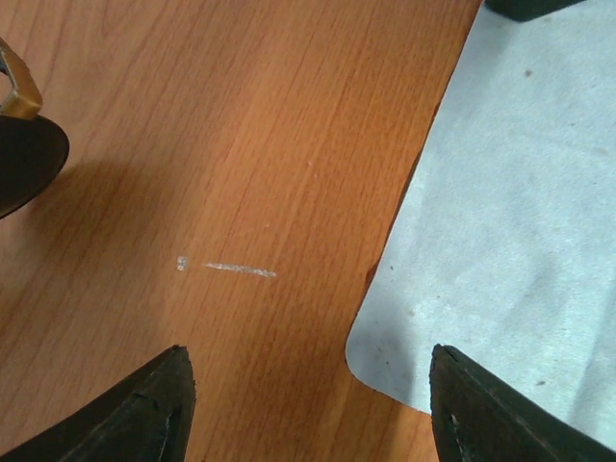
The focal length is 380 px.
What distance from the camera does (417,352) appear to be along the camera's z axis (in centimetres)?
10.9

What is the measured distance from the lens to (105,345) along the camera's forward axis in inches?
4.81

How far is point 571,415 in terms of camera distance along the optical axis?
101 mm

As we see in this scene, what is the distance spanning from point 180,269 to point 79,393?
52 mm

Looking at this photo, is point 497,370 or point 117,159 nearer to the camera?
point 497,370

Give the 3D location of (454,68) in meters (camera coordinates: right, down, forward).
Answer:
(0.047, -0.052, 0.118)

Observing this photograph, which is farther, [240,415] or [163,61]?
[163,61]

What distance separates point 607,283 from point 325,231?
8.1 centimetres

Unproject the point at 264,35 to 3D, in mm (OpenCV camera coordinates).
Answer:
(-14, -68, 129)

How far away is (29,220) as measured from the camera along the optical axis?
0.434 ft

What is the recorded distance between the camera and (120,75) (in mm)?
135

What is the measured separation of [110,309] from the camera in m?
0.124

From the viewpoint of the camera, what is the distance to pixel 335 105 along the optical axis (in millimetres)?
122

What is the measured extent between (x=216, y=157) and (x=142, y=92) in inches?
1.49

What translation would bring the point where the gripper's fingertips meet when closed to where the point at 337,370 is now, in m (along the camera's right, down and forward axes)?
(0.008, 0.006, 0.016)

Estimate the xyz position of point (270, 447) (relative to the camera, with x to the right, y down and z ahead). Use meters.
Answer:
(-0.010, 0.064, 0.111)

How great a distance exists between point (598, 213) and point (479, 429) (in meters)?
0.077

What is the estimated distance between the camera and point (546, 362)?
0.340ft

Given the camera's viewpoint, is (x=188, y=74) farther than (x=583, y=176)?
Yes

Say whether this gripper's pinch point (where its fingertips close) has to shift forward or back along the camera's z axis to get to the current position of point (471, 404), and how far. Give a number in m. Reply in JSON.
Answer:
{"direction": "back", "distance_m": 0.023}

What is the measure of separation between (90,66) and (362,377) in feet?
0.472

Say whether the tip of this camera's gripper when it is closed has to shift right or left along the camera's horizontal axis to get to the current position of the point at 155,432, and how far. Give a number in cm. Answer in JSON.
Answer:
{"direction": "left", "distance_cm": 3.3}

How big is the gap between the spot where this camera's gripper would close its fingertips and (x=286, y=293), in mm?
28

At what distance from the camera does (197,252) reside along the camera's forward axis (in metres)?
0.122

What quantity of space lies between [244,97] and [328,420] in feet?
0.346
